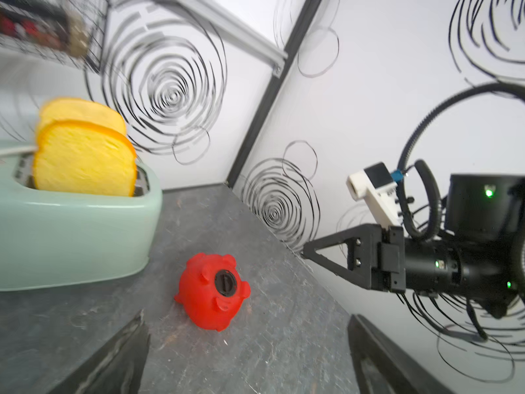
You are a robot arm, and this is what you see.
**Question:** How far is the red piggy bank from my fingertips?
Options: 26.9 cm | 214.4 cm | 53.7 cm | 107.3 cm
**Answer:** 26.9 cm

**Question:** camera to the mint toaster distance pls
Options: 27.0 cm | 53.1 cm
**Answer:** 27.0 cm

**Question:** How far do I shift left or right to line up with the mint toaster?
Options: 25.9 cm to the left | 25.9 cm to the right
**Answer:** 25.9 cm to the left

